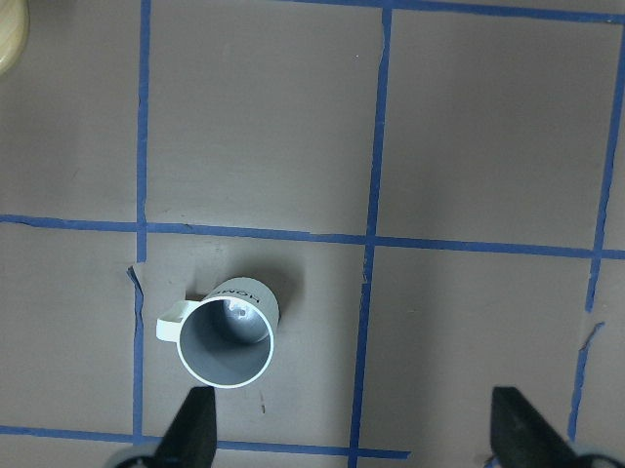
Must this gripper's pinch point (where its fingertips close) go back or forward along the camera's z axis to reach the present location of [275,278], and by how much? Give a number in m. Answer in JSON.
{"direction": "forward", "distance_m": 0.320}

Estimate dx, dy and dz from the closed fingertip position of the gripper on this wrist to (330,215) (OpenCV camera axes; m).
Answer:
(0.004, -0.078, 0.312)

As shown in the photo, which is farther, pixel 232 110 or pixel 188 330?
pixel 232 110

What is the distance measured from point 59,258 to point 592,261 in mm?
563

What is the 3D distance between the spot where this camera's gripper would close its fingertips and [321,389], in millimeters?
352

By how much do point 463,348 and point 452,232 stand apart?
0.417ft

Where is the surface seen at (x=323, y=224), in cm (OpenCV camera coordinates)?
(0.9, -1.2, 47.4)

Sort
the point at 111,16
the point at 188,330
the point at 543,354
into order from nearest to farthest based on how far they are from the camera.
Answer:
the point at 188,330 < the point at 111,16 < the point at 543,354

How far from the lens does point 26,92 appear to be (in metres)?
0.458

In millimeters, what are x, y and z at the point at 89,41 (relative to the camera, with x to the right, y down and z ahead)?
(-226, -195, 452)

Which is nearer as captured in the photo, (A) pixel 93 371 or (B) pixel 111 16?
(B) pixel 111 16

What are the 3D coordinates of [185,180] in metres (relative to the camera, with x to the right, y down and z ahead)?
(-0.134, -0.057, 0.469)

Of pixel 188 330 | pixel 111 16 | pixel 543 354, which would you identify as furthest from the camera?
pixel 543 354

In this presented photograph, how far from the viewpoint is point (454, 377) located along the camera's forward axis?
1.615 feet

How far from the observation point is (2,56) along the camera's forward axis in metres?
0.438

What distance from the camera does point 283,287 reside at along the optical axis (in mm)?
482

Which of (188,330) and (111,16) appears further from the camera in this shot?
(111,16)

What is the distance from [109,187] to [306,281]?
226 millimetres

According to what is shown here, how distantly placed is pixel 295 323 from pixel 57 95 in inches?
13.34

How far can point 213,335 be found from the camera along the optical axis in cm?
46.4

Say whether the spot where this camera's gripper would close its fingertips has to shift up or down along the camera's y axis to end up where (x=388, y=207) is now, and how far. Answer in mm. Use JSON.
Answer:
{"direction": "up", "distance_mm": 87}

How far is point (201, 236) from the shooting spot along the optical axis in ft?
1.560

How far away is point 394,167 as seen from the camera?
0.467 meters

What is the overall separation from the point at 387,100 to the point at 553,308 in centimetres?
28.2

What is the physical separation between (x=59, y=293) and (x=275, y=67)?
33.0cm

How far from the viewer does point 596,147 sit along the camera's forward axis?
465 millimetres

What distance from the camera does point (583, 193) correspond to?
0.470 metres
